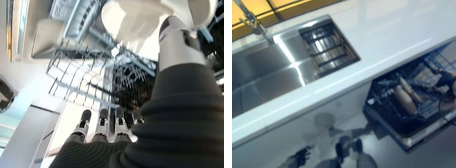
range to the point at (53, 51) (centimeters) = 43.2
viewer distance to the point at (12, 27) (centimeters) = 30.1
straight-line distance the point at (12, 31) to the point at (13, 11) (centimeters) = 6.4
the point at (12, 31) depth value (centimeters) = 30.9
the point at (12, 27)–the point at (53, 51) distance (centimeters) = 14.2
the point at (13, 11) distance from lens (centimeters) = 26.9
